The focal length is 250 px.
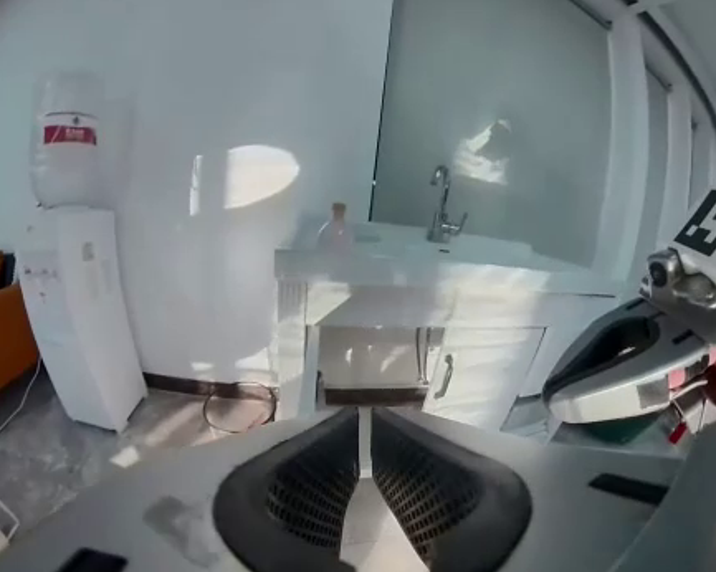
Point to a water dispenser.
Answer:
[80, 309]

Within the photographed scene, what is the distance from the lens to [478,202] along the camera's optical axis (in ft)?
3.510

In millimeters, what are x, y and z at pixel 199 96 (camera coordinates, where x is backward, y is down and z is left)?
(-669, -671, 561)

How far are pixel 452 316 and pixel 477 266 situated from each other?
0.387 ft

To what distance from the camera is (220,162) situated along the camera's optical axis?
756mm

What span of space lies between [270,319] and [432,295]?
69.6 centimetres

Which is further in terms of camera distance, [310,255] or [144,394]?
[144,394]

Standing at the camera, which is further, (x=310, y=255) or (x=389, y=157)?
(x=389, y=157)

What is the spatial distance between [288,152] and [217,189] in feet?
0.926

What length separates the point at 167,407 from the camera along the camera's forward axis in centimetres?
91.5

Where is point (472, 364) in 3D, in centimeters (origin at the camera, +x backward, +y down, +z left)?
(-55.3, 18.9, -27.3)

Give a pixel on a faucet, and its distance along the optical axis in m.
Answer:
(443, 204), 0.854 m

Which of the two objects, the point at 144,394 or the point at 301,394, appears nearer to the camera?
the point at 301,394

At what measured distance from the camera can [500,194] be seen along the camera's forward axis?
42.19 inches

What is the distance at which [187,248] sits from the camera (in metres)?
0.826

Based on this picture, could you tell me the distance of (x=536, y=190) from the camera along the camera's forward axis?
3.583ft

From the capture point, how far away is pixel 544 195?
1105mm

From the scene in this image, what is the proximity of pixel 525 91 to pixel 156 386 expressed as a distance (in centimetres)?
234.2

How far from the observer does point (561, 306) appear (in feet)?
1.763
